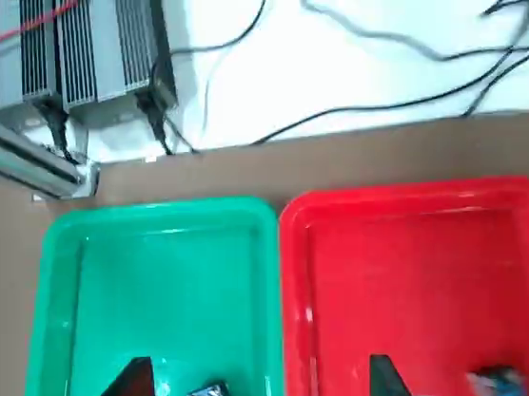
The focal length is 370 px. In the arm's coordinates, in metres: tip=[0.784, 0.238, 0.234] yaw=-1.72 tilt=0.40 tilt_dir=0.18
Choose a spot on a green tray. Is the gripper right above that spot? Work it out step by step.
Green tray: pixel (172, 282)
Going straight down, the gripper lands at: (306, 341)
Offset right in the picture ≈ -0.146 m
Offset up in the picture ≈ 0.062 m
Picture right, in the arm's axes = (cos(yaw), sin(yaw)) = (cos(-1.72), sin(-1.72)) = (-0.149, -0.989)
Picture up, in the arm's axes = (-sin(yaw), cos(yaw)) = (0.989, -0.149)
Move = offset right × picture right + offset up × picture up = -0.146 × (-0.149, -0.989) + 0.062 × (0.989, -0.149) = (0.083, 0.135) m
Target = tip + move = (0.784, 0.238) + (0.083, 0.135) = (0.867, 0.373) m
Length of the move = √(0.083² + 0.135²) = 0.158 m
Lined up (within 0.02 m)? 0.158 ≥ 0.02, so no
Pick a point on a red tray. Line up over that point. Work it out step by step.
Red tray: pixel (445, 277)
Going straight down, the gripper lands at: (306, 341)
Offset right in the picture ≈ 0.138 m
Offset up in the picture ≈ 0.059 m
Picture right, in the arm's axes = (cos(yaw), sin(yaw)) = (cos(-1.72), sin(-1.72)) = (-0.149, -0.989)
Picture up, in the arm's axes = (-sin(yaw), cos(yaw)) = (0.989, -0.149)
Move = offset right × picture right + offset up × picture up = 0.138 × (-0.149, -0.989) + 0.059 × (0.989, -0.149) = (0.038, -0.145) m
Target = tip + move = (0.784, 0.238) + (0.038, -0.145) = (0.822, 0.093) m
Length of the move = √(0.038² + (-0.145)²) = 0.150 m
Lined up before moving (within 0.02 m)? 0.150 ≥ 0.02, so no
